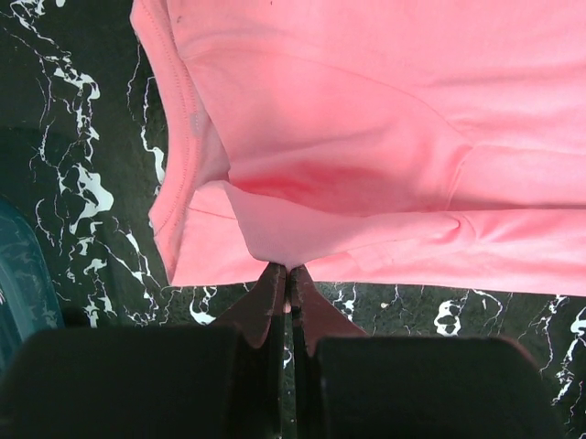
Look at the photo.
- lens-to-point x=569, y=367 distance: 14 inches
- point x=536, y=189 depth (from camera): 11 inches
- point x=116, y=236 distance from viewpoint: 11 inches
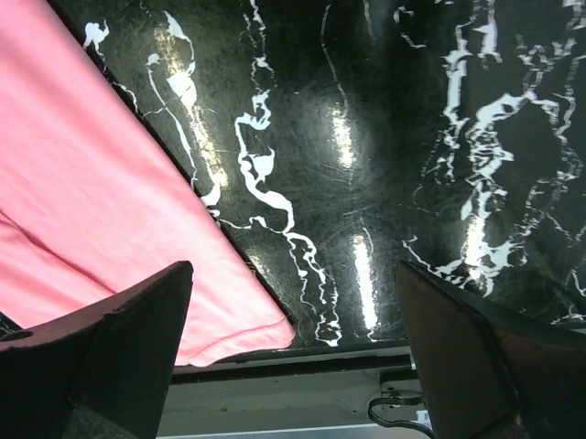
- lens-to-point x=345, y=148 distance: 8 inches
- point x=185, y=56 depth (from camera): 7 inches
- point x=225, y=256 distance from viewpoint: 11 inches
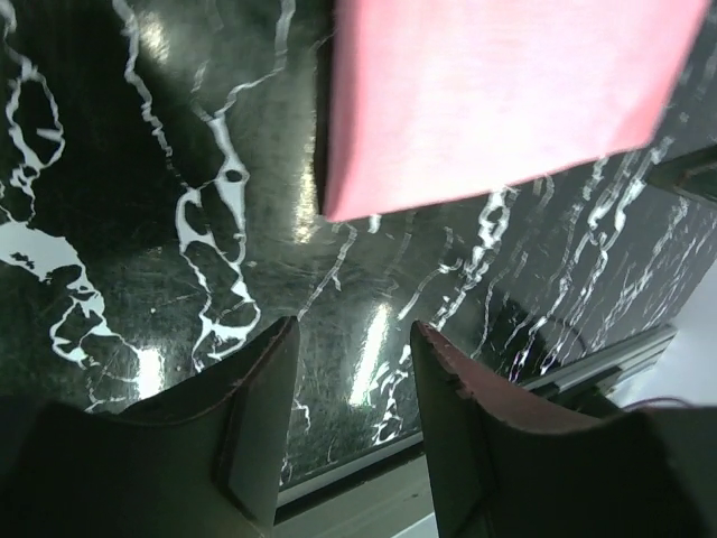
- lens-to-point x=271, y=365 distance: 4 inches
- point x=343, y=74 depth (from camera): 6 inches
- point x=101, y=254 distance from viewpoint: 5 inches
